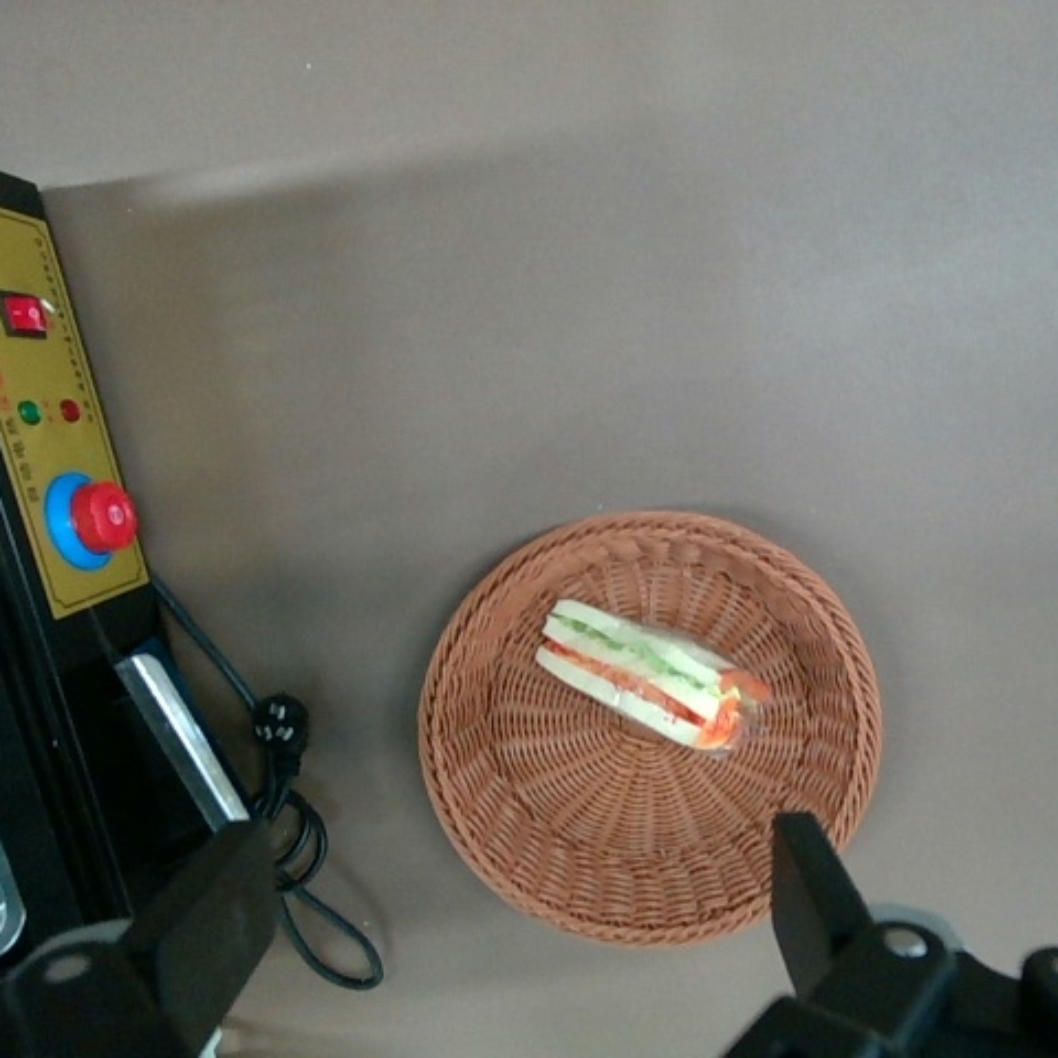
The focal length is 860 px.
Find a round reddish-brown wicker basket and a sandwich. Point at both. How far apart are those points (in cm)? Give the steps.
Round reddish-brown wicker basket: at (503, 774), depth ≈ 58.8 cm
Sandwich: at (649, 671), depth ≈ 49.4 cm
Difference in the image plane ≈ 13.1 cm
Depth difference = 58.8 - 49.4 = 9.4 cm
Straight-line distance = √(difference in the image plane² + depth difference²) = √(13.1² + 9.4²) = 16.1 cm
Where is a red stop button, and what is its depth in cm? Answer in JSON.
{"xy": [109, 519], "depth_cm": 50.2}
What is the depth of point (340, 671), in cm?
59.0
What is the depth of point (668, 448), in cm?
56.7
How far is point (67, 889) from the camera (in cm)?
46.7
